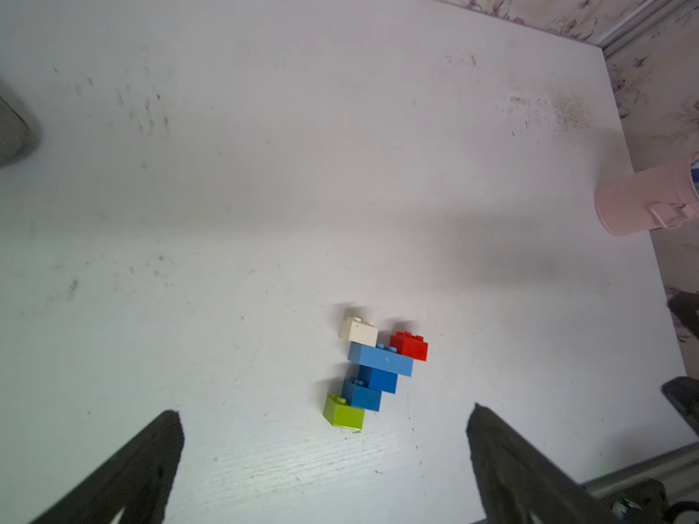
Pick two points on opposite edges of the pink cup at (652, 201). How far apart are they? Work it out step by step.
Real size ≈ 8.9 cm
Opposite edges: (642, 171), (661, 228)
Size in pixels = √((661 − 642)² + (228 − 171)²) = 60 px
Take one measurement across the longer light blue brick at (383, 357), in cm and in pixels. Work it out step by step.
Real size ≈ 7.0 cm
Opposite edges: (349, 349), (412, 365)
Size in pixels = √((412 − 349)² + (365 − 349)²) = 65 px
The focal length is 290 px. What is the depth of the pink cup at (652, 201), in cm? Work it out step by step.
Distance = focal length × real size / size in pixels = 290 × 8.9 / 60 = 43.0 cm
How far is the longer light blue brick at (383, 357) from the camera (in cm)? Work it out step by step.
Distance = focal length × real size / size in pixels = 290 × 7.0 / 65 = 31.2 cm
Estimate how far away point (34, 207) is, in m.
0.272
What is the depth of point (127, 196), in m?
0.296
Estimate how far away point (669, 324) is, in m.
0.512
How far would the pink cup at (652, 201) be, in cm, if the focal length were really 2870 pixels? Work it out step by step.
Distance = focal length × real size / size in pixels = 2870 × 8.9 / 60 = 425.7 cm
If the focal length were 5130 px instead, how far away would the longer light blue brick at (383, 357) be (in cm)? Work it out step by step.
Distance = focal length × real size / size in pixels = 5130 × 7.0 / 65 = 552.5 cm
